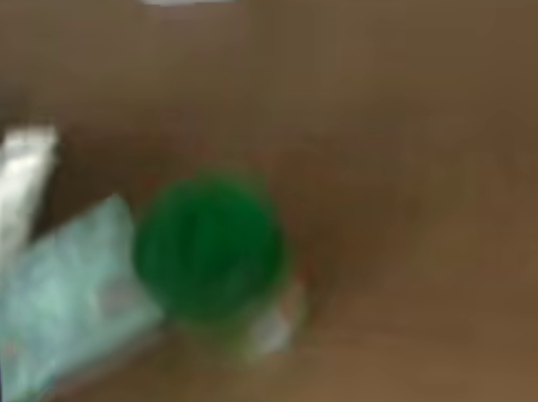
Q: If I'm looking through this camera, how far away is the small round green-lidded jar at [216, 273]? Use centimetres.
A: 30.6 cm.
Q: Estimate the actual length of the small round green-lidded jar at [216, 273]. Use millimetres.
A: 93 mm.
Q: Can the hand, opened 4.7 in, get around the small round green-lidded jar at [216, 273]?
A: Yep.
